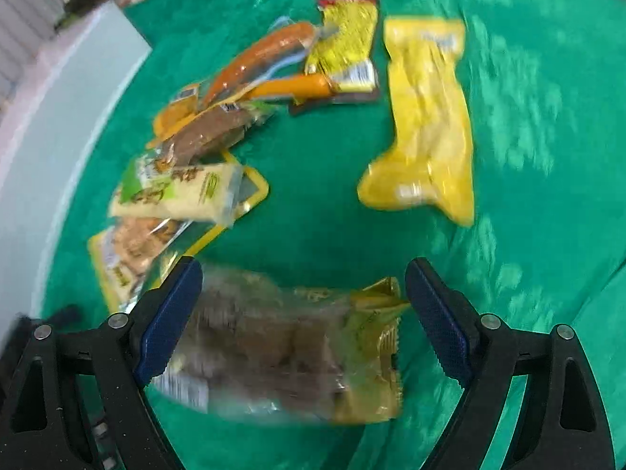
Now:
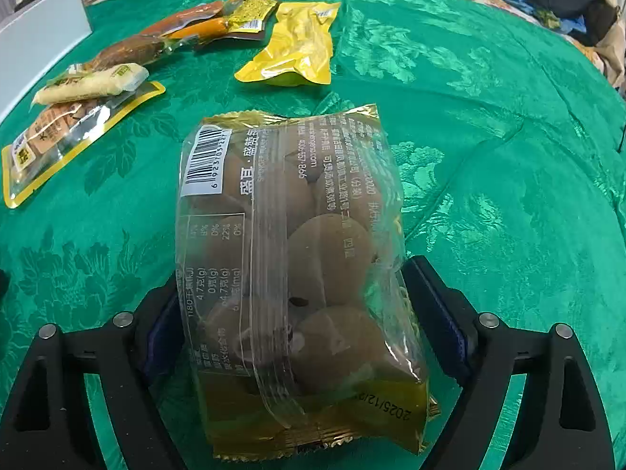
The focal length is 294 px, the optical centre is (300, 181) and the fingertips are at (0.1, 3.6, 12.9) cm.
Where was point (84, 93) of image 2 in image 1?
[171, 217]
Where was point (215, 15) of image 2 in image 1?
[308, 55]
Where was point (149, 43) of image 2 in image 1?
[233, 125]
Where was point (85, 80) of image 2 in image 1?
[167, 202]
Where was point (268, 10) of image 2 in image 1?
[371, 29]
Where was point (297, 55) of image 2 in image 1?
[435, 165]
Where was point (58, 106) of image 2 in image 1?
[143, 219]
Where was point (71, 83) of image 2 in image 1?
[151, 202]
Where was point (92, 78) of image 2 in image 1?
[175, 200]
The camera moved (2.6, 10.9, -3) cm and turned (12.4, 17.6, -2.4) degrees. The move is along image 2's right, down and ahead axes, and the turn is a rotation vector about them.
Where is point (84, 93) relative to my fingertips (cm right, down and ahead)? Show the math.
In image 1: (171, 217)
Lens distortion: too large to triangulate
Depth ≈ 15.6 cm
Right of the camera ≈ -15.0 cm
Down from the camera ≈ -6.1 cm
From the fingertips = (right, down, depth) − fingertips = (-15.0, -6.1, 15.6) − (0.1, 3.6, 12.9) = (-15.1, -9.7, 2.7) cm
Between the fingers? no
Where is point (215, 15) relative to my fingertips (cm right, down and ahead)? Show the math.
In image 1: (308, 55)
Lens distortion: too large to triangulate
Depth ≈ 24.3 cm
Right of the camera ≈ -8.2 cm
Down from the camera ≈ -16.0 cm
From the fingertips = (right, down, depth) − fingertips = (-8.2, -16.0, 24.3) − (0.1, 3.6, 12.9) = (-8.3, -19.6, 11.4) cm
Between the fingers? no
